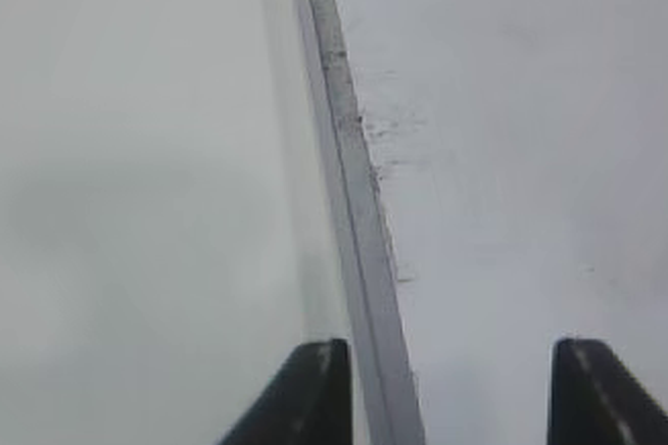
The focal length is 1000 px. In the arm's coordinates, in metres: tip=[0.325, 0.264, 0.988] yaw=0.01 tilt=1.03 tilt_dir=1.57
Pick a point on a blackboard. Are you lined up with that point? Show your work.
Blackboard: at (595, 141)
Spot straight below the gripper: below the image
Offset right in the image: about 0.065 m
Offset up in the image: about 0.193 m
Image right, in the arm's axes = (cos(yaw), sin(yaw)) = (cos(0.01), sin(0.01)) = (1.000, 0.010)
Image up, in the arm's axes = (-sin(yaw), cos(yaw)) = (-0.010, 1.000)
Move = offset right * image right + offset up * image up = 0.065 * (1.000, 0.010) + 0.193 * (-0.010, 1.000) = (0.063, 0.194) m
New position = tip + move = (0.325, 0.264) + (0.063, 0.194) = (0.388, 0.458) m
Distance to move = sqrt(0.063^2 + 0.194^2) = 0.204 m
Lined up (within 0.02 m)? 0.204 >= 0.02, so no
